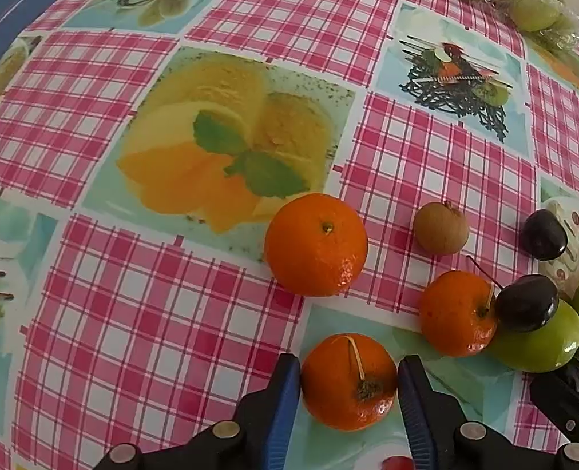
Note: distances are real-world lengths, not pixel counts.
Please give distance of pixel (268,346) from pixel (522,148). Reply in plain English.
Answer: Going straight from pixel (268,346) to pixel (522,148) covers 20.7 centimetres.
I'm wondering how far pixel (424,162) is from pixel (482,399). Reply in plain English.
Answer: As the crow flies, pixel (482,399) to pixel (424,162) is 13.0 centimetres.
Say whether pixel (482,399) sits closer to the lens than pixel (424,162) does.
Answer: Yes.
What's the camera depth reading for pixel (268,346)? Reply in plain English.
Answer: The distance from the camera to pixel (268,346) comes out to 14.2 centimetres.
